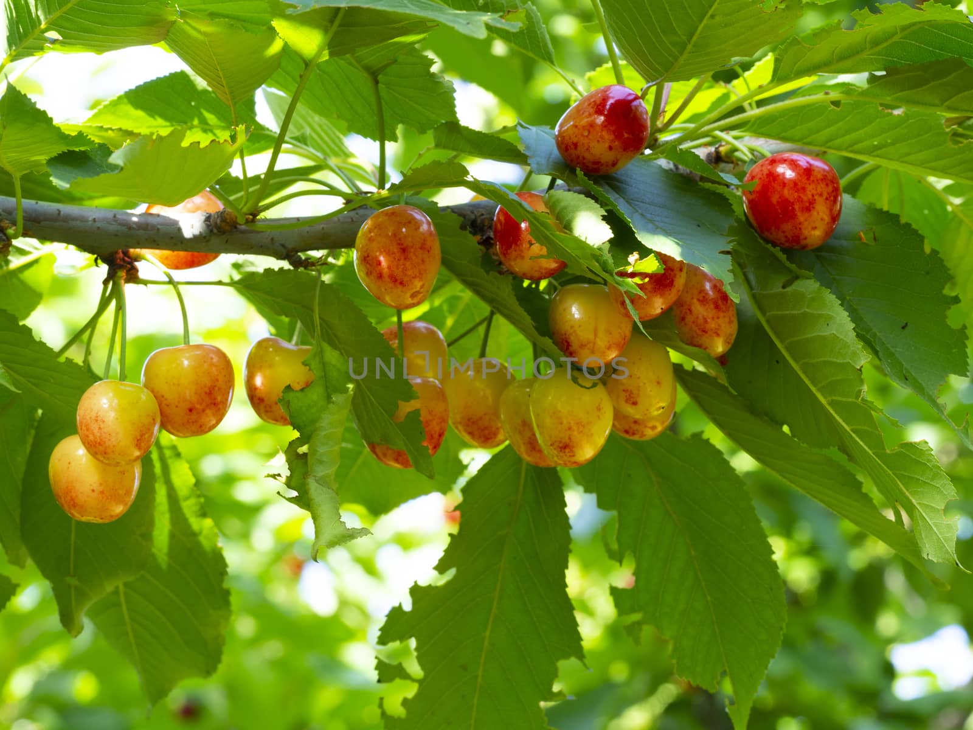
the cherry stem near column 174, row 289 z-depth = 333 mm
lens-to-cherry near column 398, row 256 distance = 289 mm
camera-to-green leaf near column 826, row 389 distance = 294 mm
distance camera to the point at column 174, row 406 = 300 mm
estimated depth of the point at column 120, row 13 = 289 mm
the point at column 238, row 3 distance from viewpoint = 306 mm
